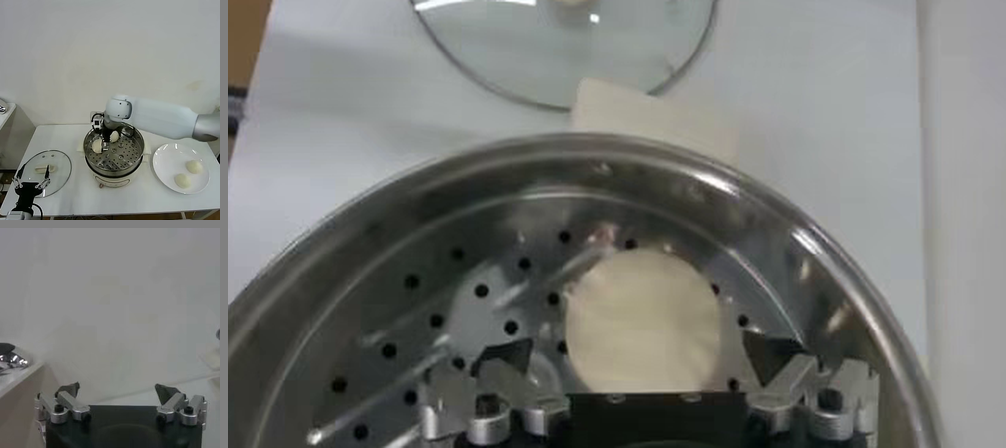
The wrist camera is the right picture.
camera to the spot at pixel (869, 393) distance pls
In camera coordinates, the spot at pixel (869, 393) has a depth of 15.9 centimetres.
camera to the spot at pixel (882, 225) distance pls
In camera coordinates, the spot at pixel (882, 225) has a depth of 47.1 centimetres.
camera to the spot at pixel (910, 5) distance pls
In camera coordinates, the spot at pixel (910, 5) has a depth of 52.6 centimetres.
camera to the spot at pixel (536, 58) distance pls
In camera coordinates, the spot at pixel (536, 58) has a depth of 44.1 centimetres.
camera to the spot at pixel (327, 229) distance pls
In camera coordinates, the spot at pixel (327, 229) has a depth of 18.2 centimetres.
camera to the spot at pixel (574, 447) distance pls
In camera coordinates, the spot at pixel (574, 447) has a depth of 14.1 centimetres.
